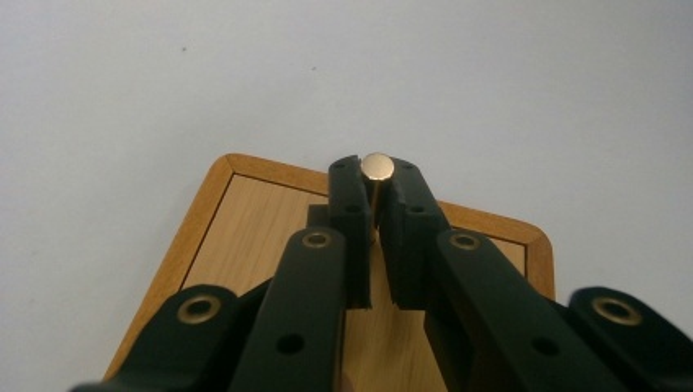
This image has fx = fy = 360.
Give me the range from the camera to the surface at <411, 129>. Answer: ~16.8 centimeters
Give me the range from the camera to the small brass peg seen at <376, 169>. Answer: ~10.4 centimeters
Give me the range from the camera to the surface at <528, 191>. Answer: ~15.6 centimeters
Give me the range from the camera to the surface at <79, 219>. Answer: ~13.7 centimeters
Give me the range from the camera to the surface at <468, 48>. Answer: ~19.4 centimeters
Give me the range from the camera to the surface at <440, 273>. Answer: ~7.4 centimeters
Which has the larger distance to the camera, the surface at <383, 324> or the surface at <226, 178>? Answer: the surface at <226, 178>
